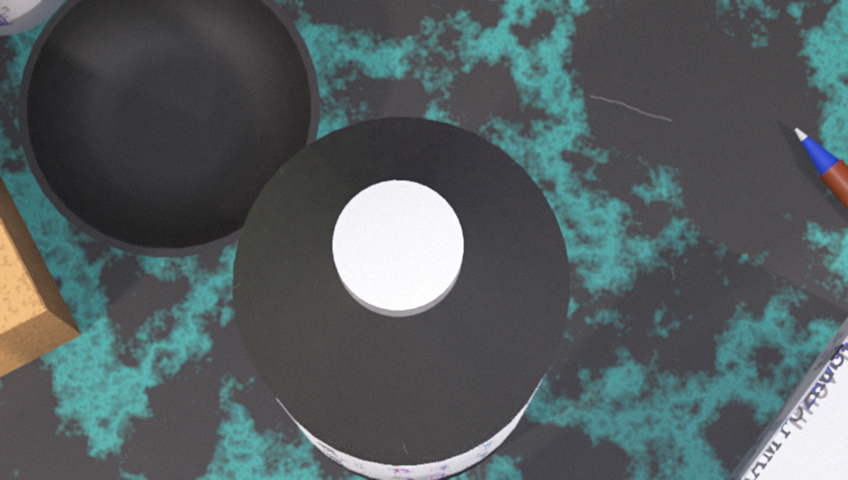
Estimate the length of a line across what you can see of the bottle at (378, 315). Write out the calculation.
Actual size ≈ 8.7 cm
Edge pixels: (277, 398), (538, 186)
Apparent size = √((538 - 277)² + (398 - 186)²) = 336 px
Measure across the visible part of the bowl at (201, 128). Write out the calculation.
Actual size ≈ 10.1 cm
Edge pixels: (19, 128), (317, 128)
Apparent size = 317 - 19 = 298 px
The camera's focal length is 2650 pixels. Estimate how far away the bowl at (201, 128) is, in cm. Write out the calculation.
Distance from the camera = focal length × actual size / apparent size = 2650 × 10.1 / 298 = 89.8 cm
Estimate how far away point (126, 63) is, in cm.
92.8
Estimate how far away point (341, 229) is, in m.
0.61
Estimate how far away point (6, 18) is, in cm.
90.8
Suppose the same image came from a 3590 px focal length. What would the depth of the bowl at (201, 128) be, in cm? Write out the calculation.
Distance from the camera = focal length × actual size / apparent size = 3590 × 10.1 / 298 = 121.7 cm
